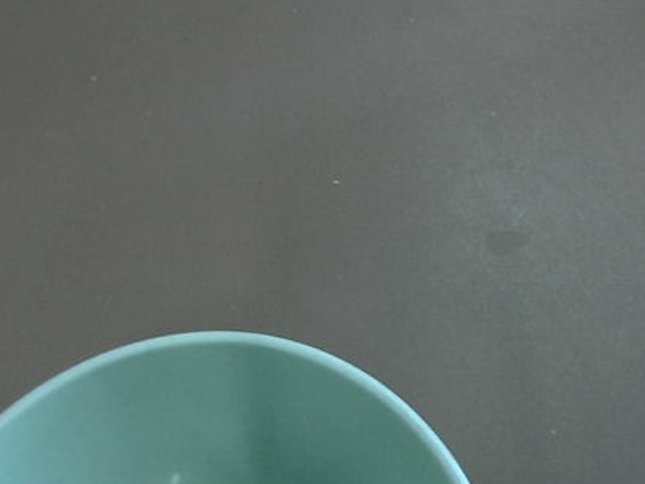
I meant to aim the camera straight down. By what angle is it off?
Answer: ~33°
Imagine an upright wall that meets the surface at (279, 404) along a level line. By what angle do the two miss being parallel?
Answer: ~28°
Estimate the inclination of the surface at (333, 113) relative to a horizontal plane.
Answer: ~0°
